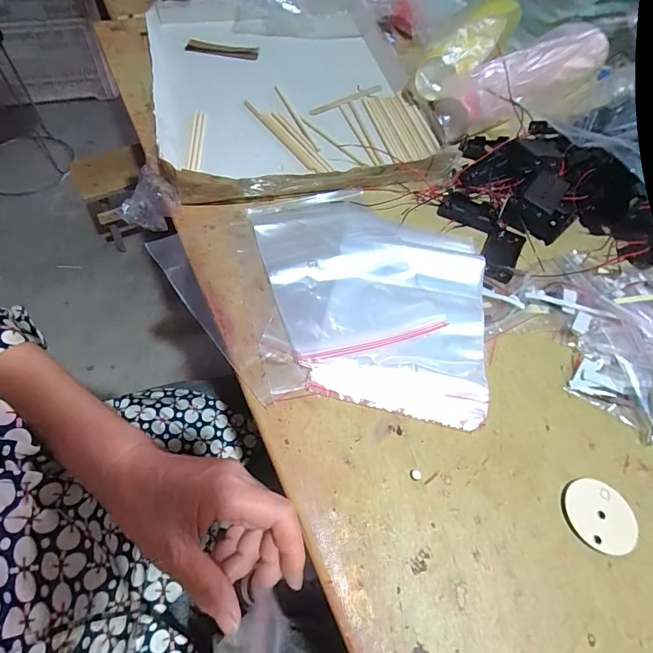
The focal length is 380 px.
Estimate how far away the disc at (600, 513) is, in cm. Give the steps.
Edges: (569, 482), (630, 553)
Actual size ≈ 6.2 cm
Size in the image = √((630 − 569)² + (553 − 482)²) = 94 px
Depth = focal length × actual size / size in the image = 380 × 6.2 / 94 = 25.1 cm
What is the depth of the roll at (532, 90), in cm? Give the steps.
Edges: (437, 123), (609, 44)
Actual size ≈ 24.5 cm
Size in the image = √((609 − 437)² + (123 − 44)²) = 189 px
Depth = focal length × actual size / size in the image = 380 × 24.5 / 189 = 49.3 cm
